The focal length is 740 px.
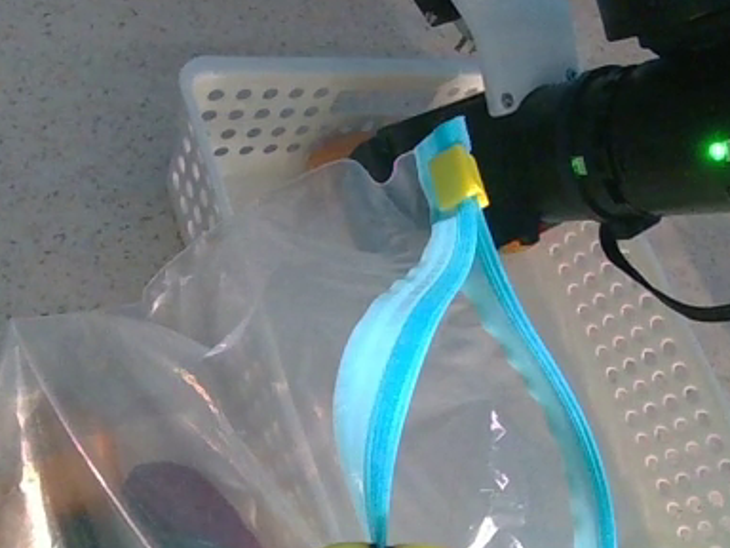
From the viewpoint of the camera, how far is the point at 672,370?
0.427m

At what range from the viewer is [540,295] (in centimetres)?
49.3

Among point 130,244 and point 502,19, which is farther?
point 130,244

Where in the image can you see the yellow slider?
[455,177]

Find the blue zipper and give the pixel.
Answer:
(398, 351)

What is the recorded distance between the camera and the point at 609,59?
66.5 cm

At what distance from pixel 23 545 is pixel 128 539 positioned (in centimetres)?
3.9

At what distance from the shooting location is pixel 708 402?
406 millimetres

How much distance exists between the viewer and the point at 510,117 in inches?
11.85

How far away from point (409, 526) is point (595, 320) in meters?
0.188

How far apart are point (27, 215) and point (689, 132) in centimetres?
30.2

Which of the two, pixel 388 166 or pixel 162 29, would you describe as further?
pixel 162 29

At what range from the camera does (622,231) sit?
291 millimetres

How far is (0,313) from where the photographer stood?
0.342 metres

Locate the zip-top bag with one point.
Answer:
(143, 408)

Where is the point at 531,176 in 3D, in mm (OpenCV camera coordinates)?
(66, -39, 295)

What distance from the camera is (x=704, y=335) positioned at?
0.552m

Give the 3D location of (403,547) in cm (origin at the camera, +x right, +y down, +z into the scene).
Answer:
(0.5, 3.2, 8.5)

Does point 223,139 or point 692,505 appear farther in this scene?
point 692,505

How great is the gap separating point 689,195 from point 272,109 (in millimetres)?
211
